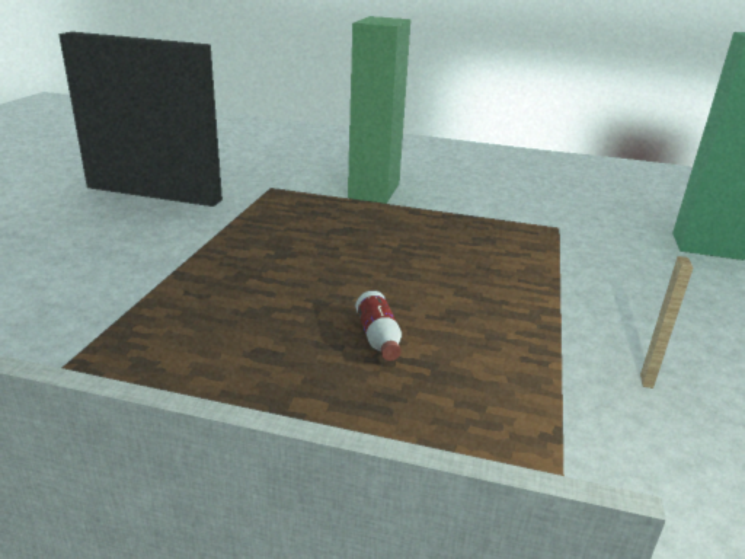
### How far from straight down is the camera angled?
around 61°

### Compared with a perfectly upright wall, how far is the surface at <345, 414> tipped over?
around 90°

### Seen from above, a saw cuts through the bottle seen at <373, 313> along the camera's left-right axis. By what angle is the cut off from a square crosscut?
around 14°

